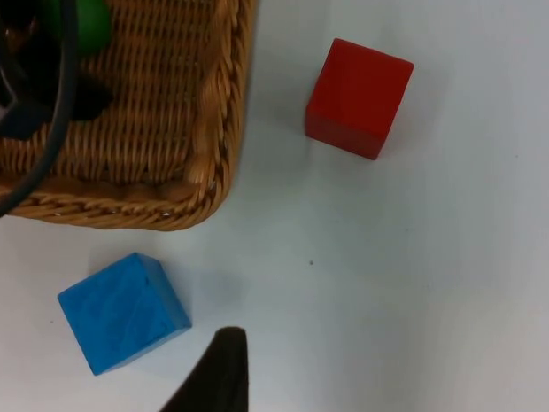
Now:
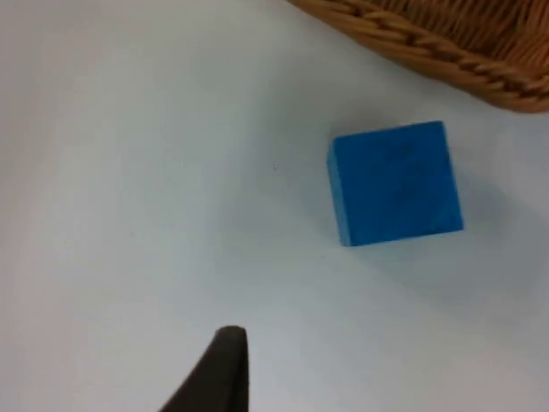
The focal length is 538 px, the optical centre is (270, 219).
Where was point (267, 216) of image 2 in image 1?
[56, 364]
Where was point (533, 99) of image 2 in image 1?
[184, 217]
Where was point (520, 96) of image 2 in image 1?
[174, 219]
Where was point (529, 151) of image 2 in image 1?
[243, 237]
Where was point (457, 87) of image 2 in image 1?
[128, 228]
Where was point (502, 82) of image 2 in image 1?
[157, 214]
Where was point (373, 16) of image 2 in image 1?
[46, 200]
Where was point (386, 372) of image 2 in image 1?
out of view
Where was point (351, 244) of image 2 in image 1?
[94, 373]
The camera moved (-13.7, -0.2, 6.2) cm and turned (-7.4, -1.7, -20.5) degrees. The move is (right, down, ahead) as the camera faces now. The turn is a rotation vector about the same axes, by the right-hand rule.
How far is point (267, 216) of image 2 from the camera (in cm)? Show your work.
In image 1: (56, 364)
Lens distortion: small
Without the rotation = (56, 364) rotated by (7.4, 1.7, 20.5) degrees = (53, 214)
Shift in x = 53 - 267 = -214 px
Pixels from centre = 53 - 270 = -217 px
Depth = (focal length * move right - pixels from centre * move ahead) / shift = (538 * (-13.7) - (-217) * 6.2) / (-214) = (-7370.6 - (-1345.4)) / (-214) = -6025.2 / (-214) = 28.2 cm
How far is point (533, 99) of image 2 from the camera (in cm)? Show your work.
In image 1: (184, 217)
Lens distortion: small
Without the rotation = (184, 217) rotated by (7.4, 1.7, 20.5) degrees = (218, 121)
Shift in x = 218 - 533 = -315 px
Pixels from centre = 218 - 270 = -52 px
Depth = (focal length * move right - pixels from centre * move ahead) / shift = (538 * (-13.7) - (-52) * 6.2) / (-315) = (-7370.6 - (-322.4)) / (-315) = -7048.2 / (-315) = 22.4 cm
